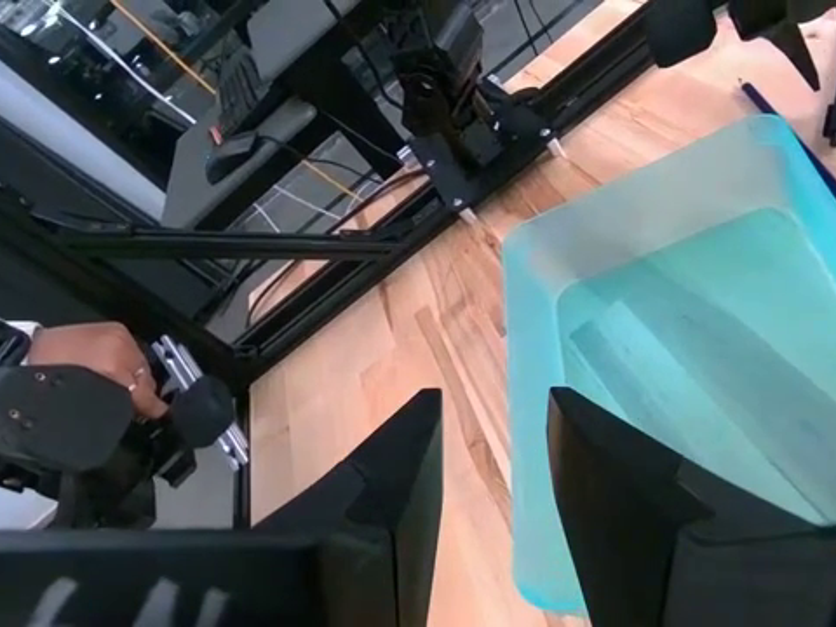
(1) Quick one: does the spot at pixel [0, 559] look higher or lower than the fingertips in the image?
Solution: Lower.
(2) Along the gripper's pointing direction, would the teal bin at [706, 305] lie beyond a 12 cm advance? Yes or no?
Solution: Yes.
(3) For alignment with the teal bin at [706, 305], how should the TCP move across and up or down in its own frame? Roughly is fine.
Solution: Right by 15 cm / down by 7 cm.
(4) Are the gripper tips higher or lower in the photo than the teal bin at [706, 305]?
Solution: Lower.
